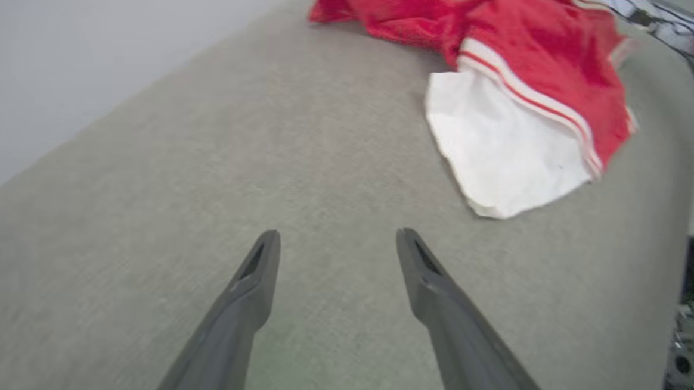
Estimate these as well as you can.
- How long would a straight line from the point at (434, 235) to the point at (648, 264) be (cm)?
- Approximately 18.6 centimeters.
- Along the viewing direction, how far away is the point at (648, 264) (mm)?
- About 232 millimeters from the camera.
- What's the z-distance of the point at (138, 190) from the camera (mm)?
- 215 millimeters.
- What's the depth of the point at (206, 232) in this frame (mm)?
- 199 millimeters.
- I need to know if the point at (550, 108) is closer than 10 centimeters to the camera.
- no
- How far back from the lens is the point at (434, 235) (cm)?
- Around 21.0 centimeters.
